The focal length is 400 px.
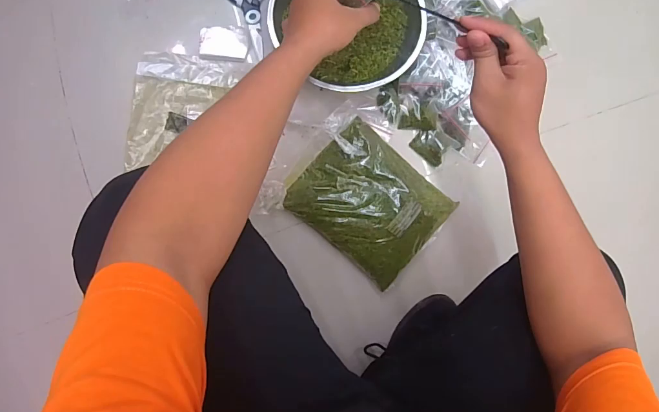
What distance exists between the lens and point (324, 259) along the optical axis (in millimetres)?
644

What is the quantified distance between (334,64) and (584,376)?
515 millimetres

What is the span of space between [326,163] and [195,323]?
0.390 metres

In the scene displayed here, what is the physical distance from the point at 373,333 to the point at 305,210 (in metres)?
0.246

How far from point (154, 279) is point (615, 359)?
0.366 m

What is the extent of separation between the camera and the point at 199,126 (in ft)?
0.992

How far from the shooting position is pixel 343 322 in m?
0.651

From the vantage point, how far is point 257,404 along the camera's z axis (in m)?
0.351

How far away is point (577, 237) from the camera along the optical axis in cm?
32.0

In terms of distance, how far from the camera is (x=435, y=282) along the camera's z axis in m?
0.665

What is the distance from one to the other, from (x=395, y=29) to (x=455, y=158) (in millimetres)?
234

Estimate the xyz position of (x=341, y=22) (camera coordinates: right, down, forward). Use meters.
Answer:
(0.008, -0.190, 0.384)

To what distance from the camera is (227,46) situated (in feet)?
1.905

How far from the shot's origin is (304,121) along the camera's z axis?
593mm

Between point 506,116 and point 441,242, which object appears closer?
point 506,116

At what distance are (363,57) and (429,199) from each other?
238mm

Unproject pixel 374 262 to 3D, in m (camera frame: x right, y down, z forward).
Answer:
(0.068, 0.087, 0.604)

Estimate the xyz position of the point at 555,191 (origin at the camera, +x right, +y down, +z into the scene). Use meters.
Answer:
(0.211, -0.015, 0.332)

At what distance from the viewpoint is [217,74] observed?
59.1cm
